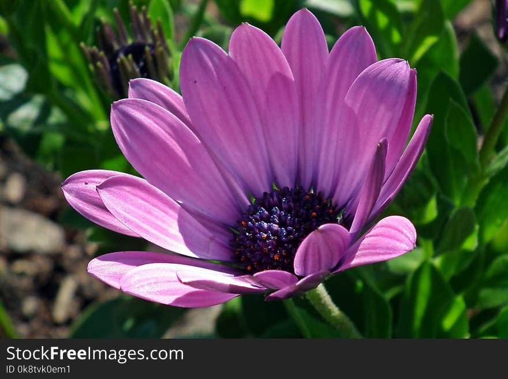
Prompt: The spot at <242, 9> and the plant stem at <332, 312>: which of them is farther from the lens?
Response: the spot at <242, 9>

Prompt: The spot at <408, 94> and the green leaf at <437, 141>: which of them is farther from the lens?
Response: the green leaf at <437, 141>

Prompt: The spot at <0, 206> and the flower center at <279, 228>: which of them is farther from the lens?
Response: the spot at <0, 206>

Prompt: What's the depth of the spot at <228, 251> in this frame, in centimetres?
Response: approximately 16.7cm

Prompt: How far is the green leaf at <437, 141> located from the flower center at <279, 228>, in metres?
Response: approximately 0.038m

